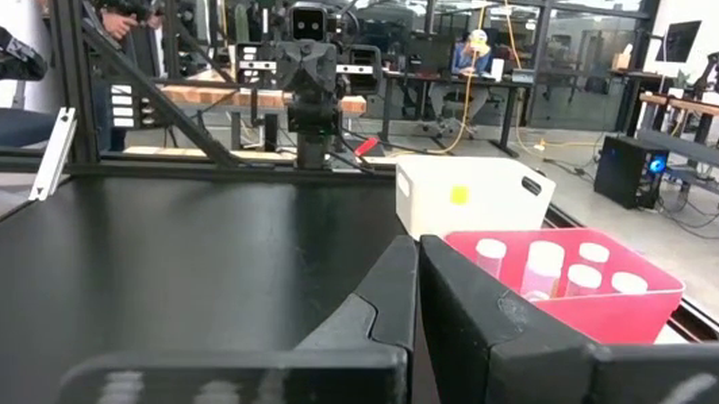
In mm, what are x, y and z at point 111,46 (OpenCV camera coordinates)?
(-370, -233, 665)

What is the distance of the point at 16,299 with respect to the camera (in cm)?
40.5

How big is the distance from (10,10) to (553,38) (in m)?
4.785

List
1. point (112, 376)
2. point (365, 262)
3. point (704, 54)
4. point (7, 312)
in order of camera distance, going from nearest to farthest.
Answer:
1. point (112, 376)
2. point (7, 312)
3. point (365, 262)
4. point (704, 54)

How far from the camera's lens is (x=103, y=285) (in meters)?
0.431

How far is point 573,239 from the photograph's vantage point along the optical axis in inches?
17.73

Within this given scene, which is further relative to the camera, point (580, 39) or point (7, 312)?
point (580, 39)

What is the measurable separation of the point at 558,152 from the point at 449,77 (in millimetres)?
1483

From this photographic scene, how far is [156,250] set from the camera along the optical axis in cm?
50.1

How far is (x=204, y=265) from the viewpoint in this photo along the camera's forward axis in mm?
479

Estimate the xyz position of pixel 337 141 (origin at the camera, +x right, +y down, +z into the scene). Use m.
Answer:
(-0.040, -0.114, 0.820)

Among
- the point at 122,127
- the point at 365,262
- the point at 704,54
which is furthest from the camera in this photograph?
the point at 704,54

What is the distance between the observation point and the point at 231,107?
5.765 feet

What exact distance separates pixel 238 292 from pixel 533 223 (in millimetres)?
375

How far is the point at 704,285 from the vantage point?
7.155 feet

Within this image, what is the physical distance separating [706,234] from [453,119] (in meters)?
2.623

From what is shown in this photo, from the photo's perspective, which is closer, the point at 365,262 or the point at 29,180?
the point at 365,262

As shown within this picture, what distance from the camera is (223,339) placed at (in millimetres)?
369

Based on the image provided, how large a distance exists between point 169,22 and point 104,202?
1.804 metres

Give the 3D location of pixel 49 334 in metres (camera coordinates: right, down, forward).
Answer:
(-0.246, 0.105, 0.365)

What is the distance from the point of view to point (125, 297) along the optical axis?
417mm

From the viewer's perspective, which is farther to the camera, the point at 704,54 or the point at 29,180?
the point at 704,54

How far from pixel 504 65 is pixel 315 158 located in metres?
4.138
